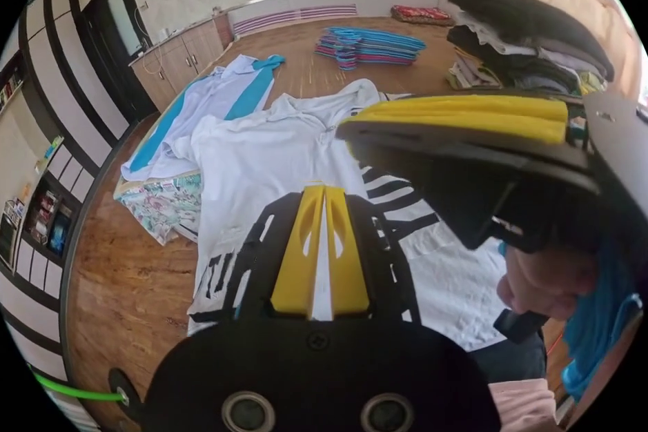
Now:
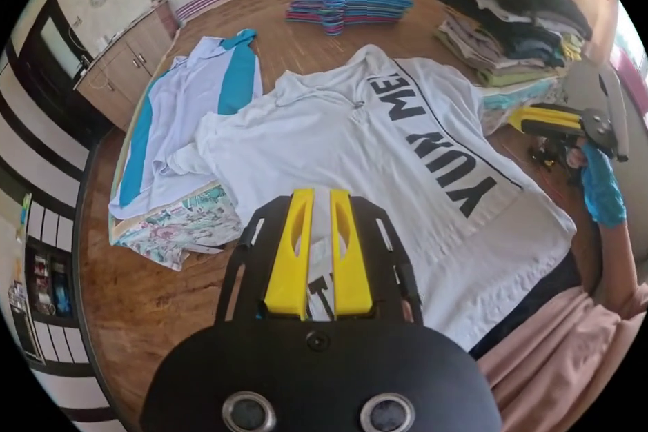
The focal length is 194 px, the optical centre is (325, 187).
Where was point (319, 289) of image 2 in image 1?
[214, 265]
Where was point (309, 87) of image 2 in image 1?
[296, 110]
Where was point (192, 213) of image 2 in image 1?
[179, 192]
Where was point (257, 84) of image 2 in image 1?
[262, 101]
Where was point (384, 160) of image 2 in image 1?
[327, 179]
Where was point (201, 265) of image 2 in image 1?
[187, 252]
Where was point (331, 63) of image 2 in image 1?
[325, 92]
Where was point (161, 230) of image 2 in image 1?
[153, 199]
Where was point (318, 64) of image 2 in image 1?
[316, 92]
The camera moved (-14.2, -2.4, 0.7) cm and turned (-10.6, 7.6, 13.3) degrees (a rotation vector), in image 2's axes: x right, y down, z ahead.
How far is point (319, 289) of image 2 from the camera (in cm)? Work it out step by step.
Same point in image 1: (214, 265)
Lens distortion: too large to triangulate
Depth by eye ~ 20.6 cm
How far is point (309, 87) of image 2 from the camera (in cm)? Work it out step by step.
Same point in image 1: (296, 110)
Lens distortion: too large to triangulate
Depth by eye ~ 38.5 cm
